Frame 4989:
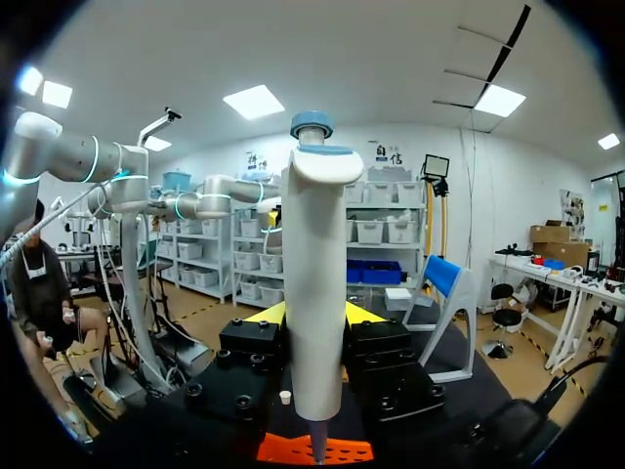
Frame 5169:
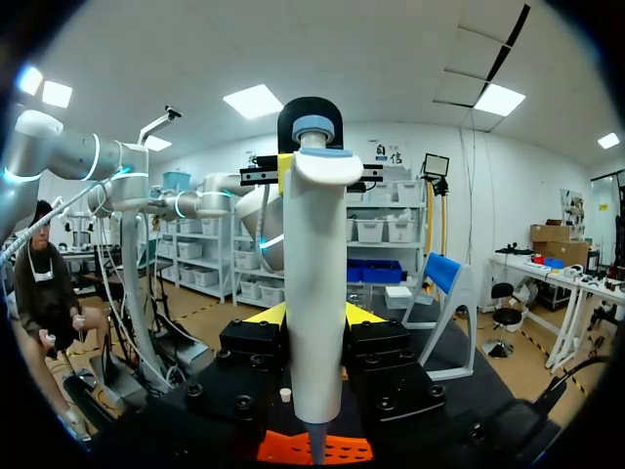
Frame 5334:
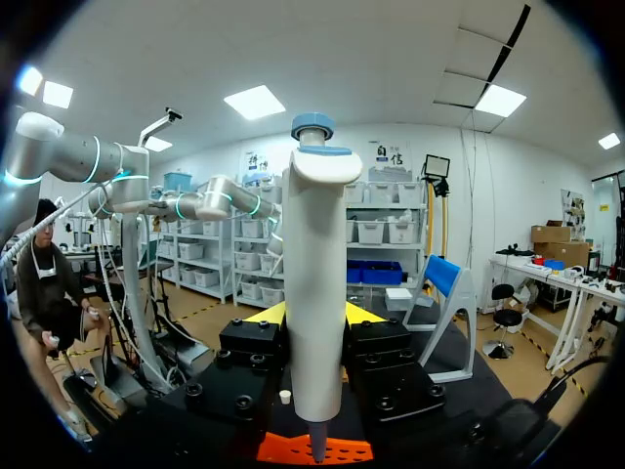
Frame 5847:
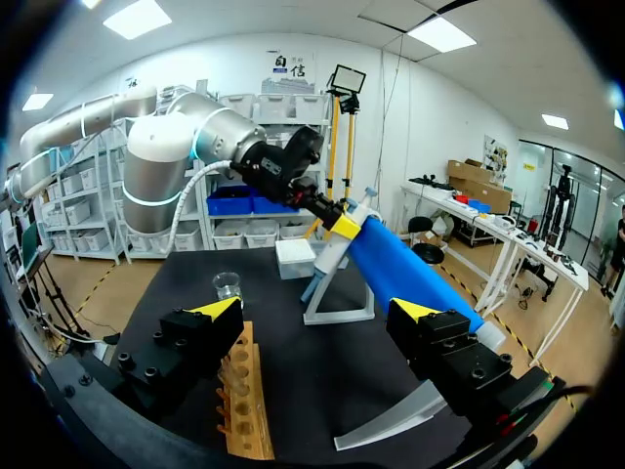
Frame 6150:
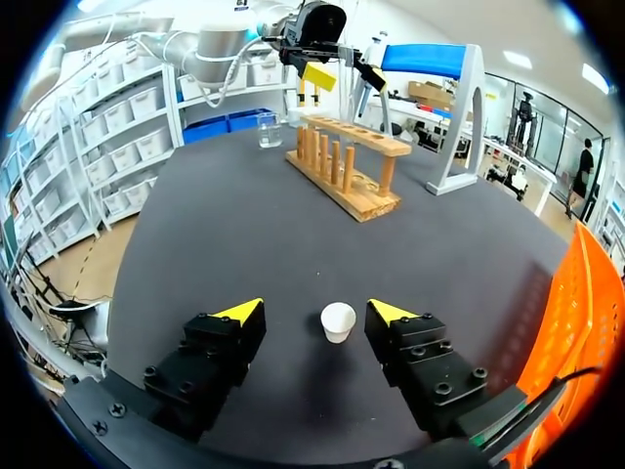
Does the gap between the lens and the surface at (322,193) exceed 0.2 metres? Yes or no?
Yes.

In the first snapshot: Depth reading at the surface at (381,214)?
Close to 2.48 metres.

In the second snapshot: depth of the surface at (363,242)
It's roughly 2.09 metres from the lens.

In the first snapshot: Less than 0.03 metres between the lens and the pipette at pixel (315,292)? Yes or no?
No.

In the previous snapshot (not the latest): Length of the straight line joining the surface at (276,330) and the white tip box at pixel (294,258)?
Approximately 0.22 metres.

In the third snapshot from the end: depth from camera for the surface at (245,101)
That's 2.04 metres.

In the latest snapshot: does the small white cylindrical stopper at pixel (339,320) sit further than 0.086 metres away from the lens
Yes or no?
Yes.

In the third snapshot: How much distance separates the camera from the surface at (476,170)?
Roughly 2.21 metres.

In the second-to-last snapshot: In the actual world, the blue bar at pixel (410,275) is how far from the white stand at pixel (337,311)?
Roughly 0.33 metres.

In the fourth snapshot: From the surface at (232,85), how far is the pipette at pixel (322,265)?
My estimate is 2.36 metres.

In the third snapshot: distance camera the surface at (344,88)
Estimated at 1.89 metres.

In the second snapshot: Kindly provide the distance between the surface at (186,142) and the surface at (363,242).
Looks like 3.55 metres.

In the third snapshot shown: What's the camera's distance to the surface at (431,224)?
1.82 metres, roughly.

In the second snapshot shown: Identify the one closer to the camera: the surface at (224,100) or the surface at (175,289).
The closer one is the surface at (224,100).

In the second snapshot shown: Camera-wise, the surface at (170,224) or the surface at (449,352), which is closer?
The surface at (449,352) is nearer the lens.

